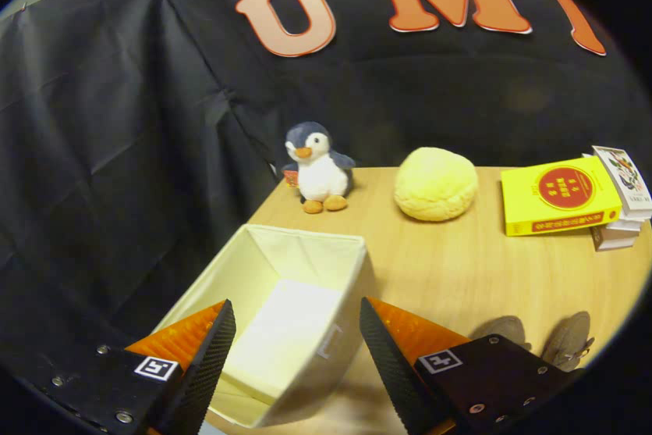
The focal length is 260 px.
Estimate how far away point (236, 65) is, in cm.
77.8
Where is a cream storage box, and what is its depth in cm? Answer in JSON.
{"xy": [292, 276], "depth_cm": 44.5}
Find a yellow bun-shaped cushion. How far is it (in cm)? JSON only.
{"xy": [437, 176], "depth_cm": 40.6}
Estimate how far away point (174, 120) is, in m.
0.831
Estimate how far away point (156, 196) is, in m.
0.797
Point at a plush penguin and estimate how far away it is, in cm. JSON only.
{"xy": [323, 164], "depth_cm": 57.0}
